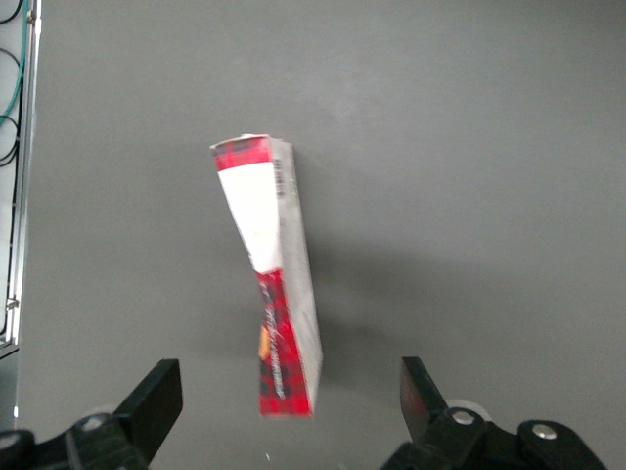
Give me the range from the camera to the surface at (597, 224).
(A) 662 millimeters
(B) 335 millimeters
B

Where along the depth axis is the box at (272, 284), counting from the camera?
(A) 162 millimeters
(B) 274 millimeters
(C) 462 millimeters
B

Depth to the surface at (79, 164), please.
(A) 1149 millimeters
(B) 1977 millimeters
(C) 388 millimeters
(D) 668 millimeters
C

